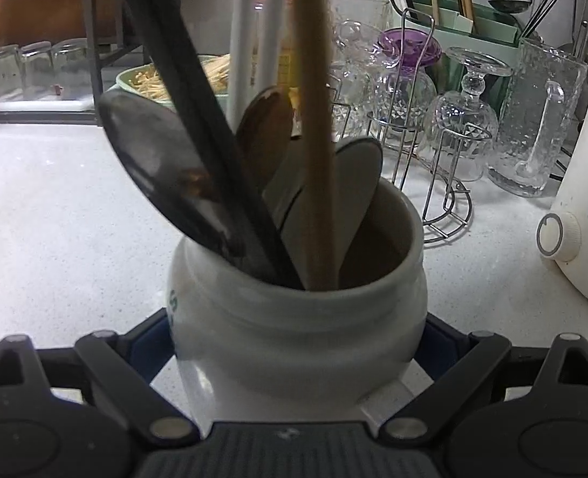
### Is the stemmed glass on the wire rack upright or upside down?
Upside down

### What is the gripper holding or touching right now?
A white jar of utensils

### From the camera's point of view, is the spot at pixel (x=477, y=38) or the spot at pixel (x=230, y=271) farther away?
The spot at pixel (x=477, y=38).

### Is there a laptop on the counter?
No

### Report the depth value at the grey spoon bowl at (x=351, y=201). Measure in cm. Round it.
10 cm.

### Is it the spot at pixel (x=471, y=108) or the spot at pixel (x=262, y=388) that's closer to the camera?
The spot at pixel (x=262, y=388).

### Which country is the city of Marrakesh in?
Marrakesh is in Morocco.

